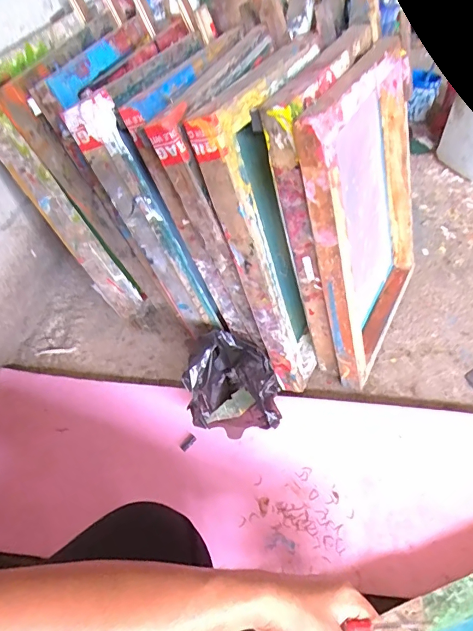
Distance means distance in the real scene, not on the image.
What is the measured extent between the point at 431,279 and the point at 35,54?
0.829 m

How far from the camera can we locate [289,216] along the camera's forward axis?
572mm

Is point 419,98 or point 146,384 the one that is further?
point 419,98

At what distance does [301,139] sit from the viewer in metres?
0.483

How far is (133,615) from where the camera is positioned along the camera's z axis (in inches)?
13.21

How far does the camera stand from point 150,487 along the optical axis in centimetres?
61.9

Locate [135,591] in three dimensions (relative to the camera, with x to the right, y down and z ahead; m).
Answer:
(-0.082, 0.224, 0.348)

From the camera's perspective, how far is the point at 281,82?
0.553 meters

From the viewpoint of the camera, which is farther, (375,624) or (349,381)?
(349,381)

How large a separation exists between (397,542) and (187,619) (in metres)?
0.337

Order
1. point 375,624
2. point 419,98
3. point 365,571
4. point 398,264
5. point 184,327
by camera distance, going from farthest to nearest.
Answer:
point 419,98 → point 398,264 → point 184,327 → point 365,571 → point 375,624

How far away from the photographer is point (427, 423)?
0.677 m

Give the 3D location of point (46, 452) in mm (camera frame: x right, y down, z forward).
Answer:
(-285, 206, 645)

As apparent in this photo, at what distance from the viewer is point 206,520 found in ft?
1.944

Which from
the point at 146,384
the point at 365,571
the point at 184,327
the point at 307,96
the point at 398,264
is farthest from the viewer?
the point at 398,264

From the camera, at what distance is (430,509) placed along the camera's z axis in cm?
59.7

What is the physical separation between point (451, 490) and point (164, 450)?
16.58 inches

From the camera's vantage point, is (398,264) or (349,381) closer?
(349,381)

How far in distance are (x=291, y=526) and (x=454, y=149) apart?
106.4 cm

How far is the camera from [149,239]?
1.937 feet

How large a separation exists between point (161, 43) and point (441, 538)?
32.54 inches

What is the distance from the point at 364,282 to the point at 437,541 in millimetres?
413

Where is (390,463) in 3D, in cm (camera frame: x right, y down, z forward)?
(23.0, 22.2, 64.2)
